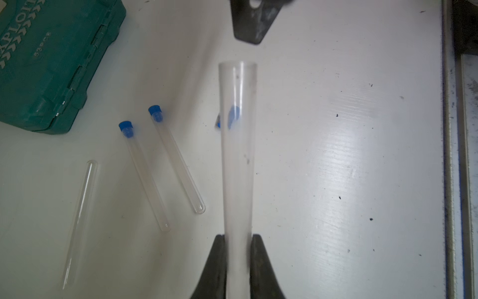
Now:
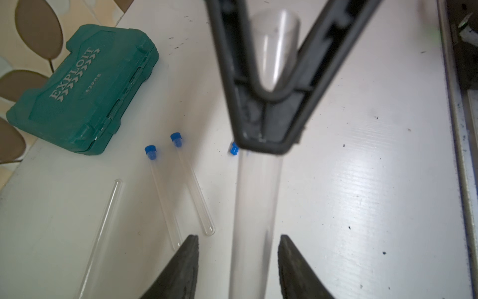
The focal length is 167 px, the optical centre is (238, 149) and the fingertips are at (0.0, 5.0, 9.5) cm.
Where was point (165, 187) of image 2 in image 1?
[146, 166]
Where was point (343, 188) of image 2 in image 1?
[335, 159]
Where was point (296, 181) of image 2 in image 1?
[288, 154]
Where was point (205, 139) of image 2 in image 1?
[188, 112]
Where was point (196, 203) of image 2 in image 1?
[183, 182]
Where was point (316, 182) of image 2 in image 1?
[308, 154]
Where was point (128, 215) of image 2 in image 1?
[108, 199]
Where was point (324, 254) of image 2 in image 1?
[315, 224]
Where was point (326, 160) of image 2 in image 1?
[319, 131]
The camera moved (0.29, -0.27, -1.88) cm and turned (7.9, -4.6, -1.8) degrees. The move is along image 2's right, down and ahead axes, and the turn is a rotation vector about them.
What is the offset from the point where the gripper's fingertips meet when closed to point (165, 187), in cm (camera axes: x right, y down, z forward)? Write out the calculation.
Same point in image 1: (146, 166)
Lens distortion: small
Corrected for the turn = (146, 166) rotated by (-7.9, 4.6, 1.8) degrees = (160, 186)
Shift in x = 160 - 165 = -5 px, too small to triangulate
Estimated depth ≈ 26.2 cm
Right of the camera ≈ -11.5 cm
Down from the camera ≈ 5.6 cm
From the fingertips = (right, down, depth) - fingertips = (-11.5, 5.6, 26.2) - (0.0, 5.0, 9.5) = (-11.5, 0.6, 16.7) cm
Would closing now pinch that exact spot? no
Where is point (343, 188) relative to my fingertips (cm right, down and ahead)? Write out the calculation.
Same point in image 1: (335, 159)
Lens distortion: small, but non-square pixels can throw off triangulation
Estimated depth ≈ 22.2 cm
Right of the camera ≈ 13.9 cm
Down from the camera ≈ 4.9 cm
From the fingertips = (right, down, depth) - fingertips = (13.9, 4.9, 22.2) - (0.0, 5.0, 9.5) = (13.9, -0.1, 12.7) cm
Would closing now pinch that exact spot? no
